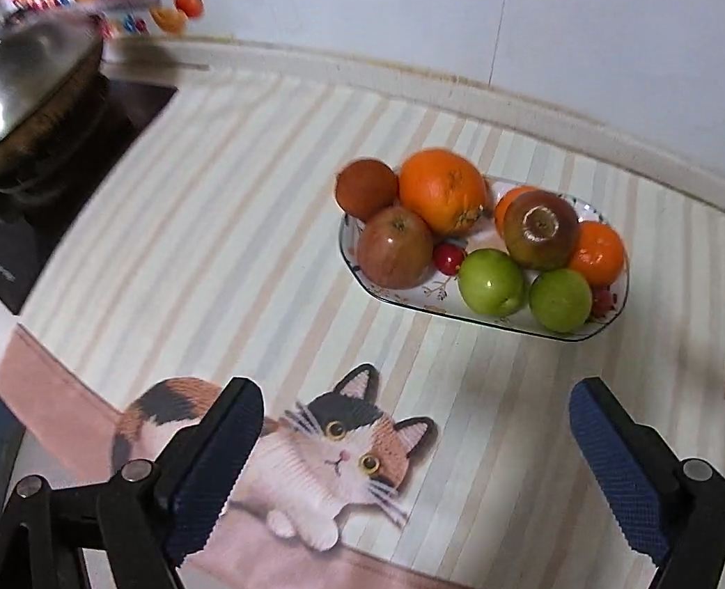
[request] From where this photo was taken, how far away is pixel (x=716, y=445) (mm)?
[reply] About 287 millimeters.
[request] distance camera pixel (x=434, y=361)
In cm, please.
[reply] About 35.6 centimeters.
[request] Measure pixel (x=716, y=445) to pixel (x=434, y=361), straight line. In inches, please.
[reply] About 11.7 inches.
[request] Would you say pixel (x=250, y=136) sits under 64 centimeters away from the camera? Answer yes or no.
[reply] Yes.
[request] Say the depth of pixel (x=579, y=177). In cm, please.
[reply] About 42.6 centimeters.
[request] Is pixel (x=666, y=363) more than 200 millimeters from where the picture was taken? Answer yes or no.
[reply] Yes.
